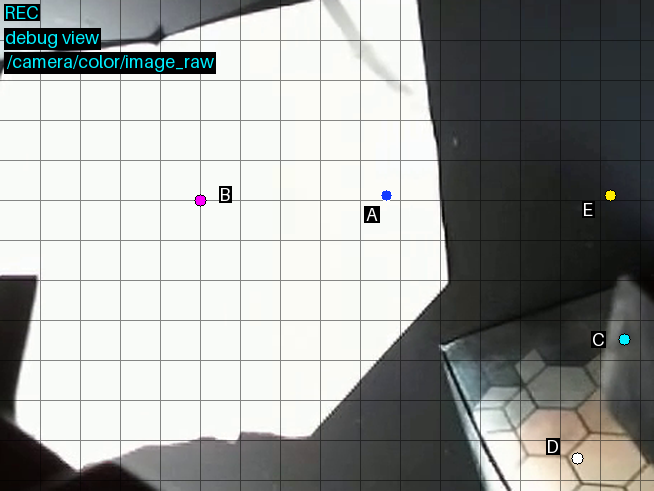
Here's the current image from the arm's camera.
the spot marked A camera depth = 45.3 cm
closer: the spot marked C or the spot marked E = the spot marked C
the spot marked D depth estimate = 43.0 cm
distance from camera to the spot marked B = 43.4 cm
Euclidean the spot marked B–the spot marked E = 17.4 cm
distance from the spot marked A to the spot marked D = 12.4 cm
